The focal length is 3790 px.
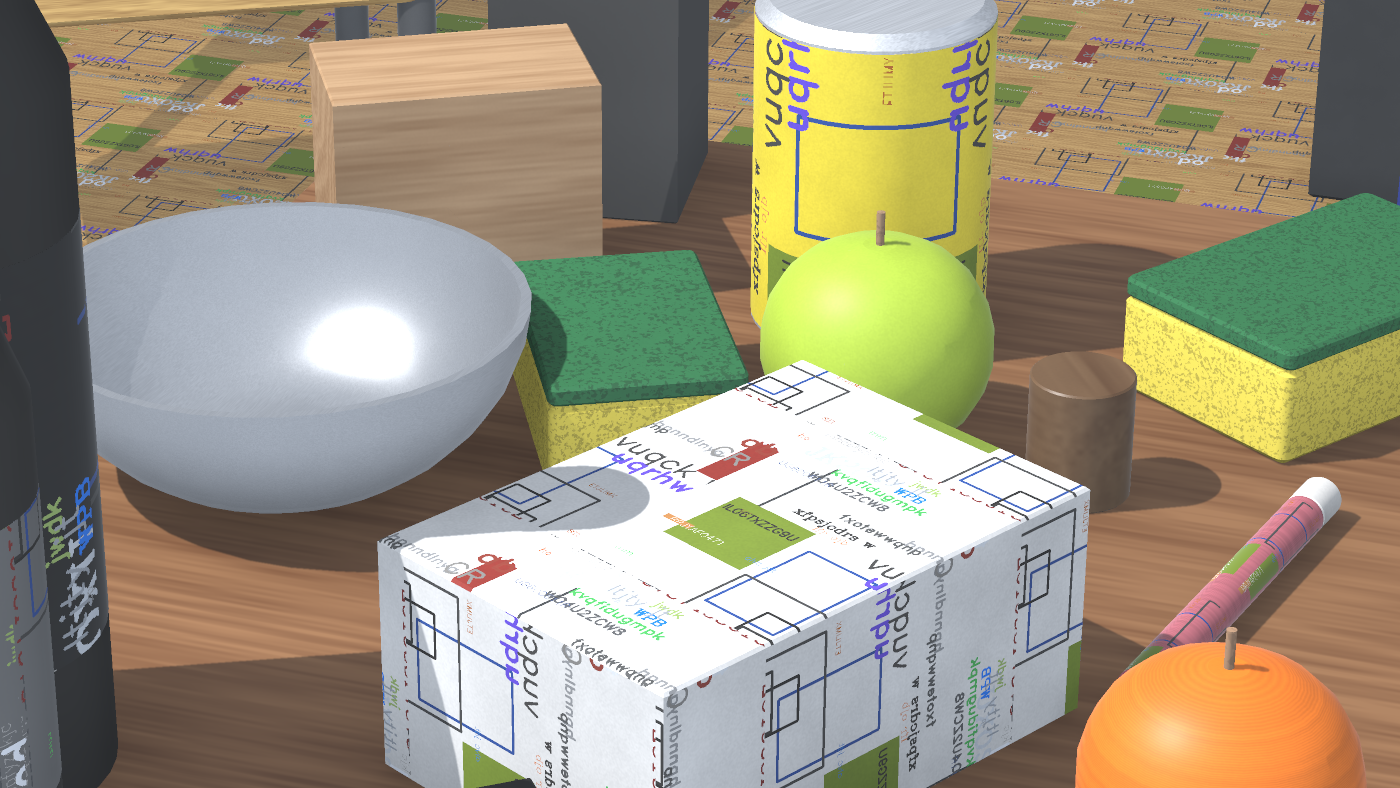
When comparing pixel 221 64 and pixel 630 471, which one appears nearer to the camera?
pixel 630 471

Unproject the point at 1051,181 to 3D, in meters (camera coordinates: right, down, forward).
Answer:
(0.326, -0.197, 3.516)

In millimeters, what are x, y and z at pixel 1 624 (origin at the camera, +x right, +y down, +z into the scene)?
(-155, 51, 843)

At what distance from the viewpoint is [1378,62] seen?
11.185 ft

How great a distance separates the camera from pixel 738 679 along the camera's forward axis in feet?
2.907

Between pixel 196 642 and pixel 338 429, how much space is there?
6.9cm

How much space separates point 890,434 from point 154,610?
210 millimetres

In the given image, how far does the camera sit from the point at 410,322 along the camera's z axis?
3.764 ft

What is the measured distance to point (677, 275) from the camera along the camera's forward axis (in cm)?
114.8

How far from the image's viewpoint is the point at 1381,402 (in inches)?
44.62

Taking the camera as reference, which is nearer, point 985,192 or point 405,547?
point 405,547

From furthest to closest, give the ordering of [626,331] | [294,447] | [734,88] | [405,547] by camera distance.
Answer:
[734,88] → [626,331] → [294,447] → [405,547]

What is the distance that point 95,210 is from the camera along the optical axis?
11.293 ft

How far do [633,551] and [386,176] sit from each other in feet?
0.912

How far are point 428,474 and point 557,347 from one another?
2.09 inches

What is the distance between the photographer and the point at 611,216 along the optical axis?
127.2 centimetres

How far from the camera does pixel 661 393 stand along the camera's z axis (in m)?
1.085
